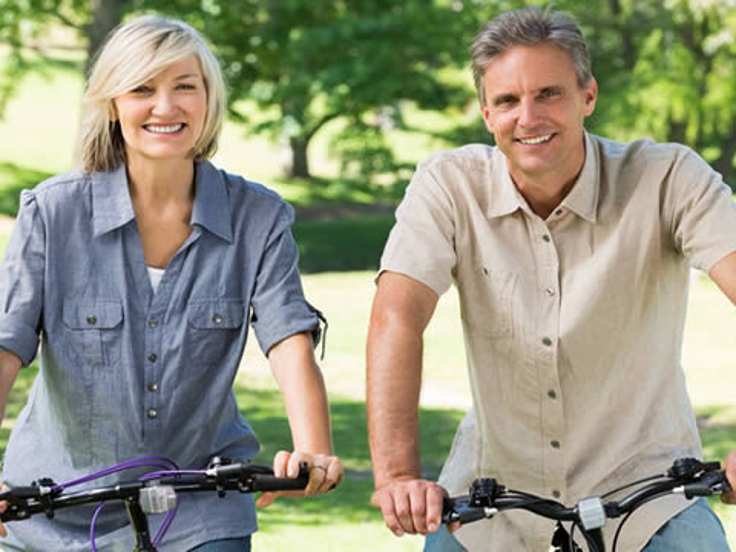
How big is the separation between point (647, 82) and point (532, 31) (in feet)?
89.5

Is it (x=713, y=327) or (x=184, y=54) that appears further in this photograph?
(x=713, y=327)

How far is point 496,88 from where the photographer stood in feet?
12.7

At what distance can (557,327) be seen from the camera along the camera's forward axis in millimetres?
4013

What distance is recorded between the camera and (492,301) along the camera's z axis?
13.2 feet

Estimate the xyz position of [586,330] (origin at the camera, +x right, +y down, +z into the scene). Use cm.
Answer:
(55, 14, 401)

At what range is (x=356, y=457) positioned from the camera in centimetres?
1164

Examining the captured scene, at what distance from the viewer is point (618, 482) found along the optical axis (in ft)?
13.3

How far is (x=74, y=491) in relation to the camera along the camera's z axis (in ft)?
12.3

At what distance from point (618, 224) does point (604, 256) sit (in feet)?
0.29

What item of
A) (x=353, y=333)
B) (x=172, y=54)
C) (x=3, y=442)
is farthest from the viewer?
(x=353, y=333)

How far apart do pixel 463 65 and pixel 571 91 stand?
25814 mm

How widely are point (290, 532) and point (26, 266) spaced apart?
5364mm

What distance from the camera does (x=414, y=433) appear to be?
379 cm

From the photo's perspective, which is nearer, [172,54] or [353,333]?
[172,54]

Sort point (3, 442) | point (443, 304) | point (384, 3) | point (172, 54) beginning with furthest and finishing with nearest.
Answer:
point (384, 3) > point (443, 304) > point (3, 442) > point (172, 54)

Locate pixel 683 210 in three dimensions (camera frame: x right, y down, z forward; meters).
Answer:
(0.79, -0.16, 4.03)

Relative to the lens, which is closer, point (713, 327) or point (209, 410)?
point (209, 410)

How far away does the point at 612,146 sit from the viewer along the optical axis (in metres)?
4.22

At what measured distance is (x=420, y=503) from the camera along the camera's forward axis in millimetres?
3436

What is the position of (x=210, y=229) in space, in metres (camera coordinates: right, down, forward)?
(-0.40, -0.12, 4.05)

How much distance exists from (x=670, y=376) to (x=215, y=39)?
84.1 ft

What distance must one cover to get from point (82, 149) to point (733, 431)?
9418mm
